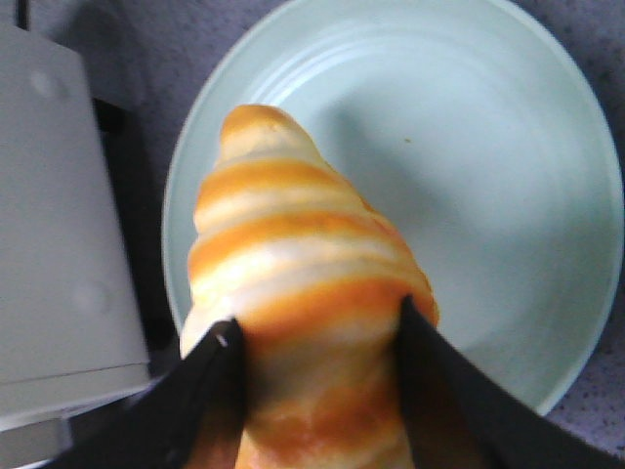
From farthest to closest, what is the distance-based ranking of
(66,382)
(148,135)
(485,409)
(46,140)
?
(148,135) → (46,140) → (66,382) → (485,409)

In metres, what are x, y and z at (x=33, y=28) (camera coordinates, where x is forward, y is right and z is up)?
(0.388, -0.221, 0.156)

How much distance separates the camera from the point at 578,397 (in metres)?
0.167

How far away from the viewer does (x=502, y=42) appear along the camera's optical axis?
0.172m

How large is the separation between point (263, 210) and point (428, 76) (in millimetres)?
111

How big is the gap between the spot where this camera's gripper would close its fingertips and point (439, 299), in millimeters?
88

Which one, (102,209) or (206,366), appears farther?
(102,209)

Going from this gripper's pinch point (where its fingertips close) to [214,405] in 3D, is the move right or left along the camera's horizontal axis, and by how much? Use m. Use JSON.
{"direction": "left", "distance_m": 0.019}

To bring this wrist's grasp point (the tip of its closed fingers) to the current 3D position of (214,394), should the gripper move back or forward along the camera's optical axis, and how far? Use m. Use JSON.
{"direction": "back", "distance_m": 0.034}

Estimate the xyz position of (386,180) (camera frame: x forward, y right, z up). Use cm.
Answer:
(20.7, 3.3, 1.9)

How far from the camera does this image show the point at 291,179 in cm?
13.1

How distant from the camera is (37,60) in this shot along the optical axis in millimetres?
258

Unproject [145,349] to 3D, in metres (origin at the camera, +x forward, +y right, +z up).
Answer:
(0.241, -0.082, -0.063)

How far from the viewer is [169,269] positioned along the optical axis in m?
0.239

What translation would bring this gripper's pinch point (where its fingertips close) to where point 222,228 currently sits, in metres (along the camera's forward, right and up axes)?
(0.010, -0.026, 0.031)

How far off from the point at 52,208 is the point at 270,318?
167 millimetres

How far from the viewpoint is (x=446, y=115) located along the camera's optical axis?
0.638ft

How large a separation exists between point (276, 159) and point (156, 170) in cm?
18.1

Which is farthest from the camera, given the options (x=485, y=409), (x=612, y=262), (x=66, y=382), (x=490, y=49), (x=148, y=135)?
(x=148, y=135)

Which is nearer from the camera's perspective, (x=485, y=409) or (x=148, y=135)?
(x=485, y=409)

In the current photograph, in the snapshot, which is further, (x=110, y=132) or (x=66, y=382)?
(x=110, y=132)

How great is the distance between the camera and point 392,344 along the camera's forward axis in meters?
0.109

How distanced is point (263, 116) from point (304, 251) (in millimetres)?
59

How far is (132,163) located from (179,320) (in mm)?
125

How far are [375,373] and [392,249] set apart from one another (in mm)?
32

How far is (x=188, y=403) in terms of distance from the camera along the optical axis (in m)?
0.078

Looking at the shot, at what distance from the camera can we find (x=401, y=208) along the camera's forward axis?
202 mm
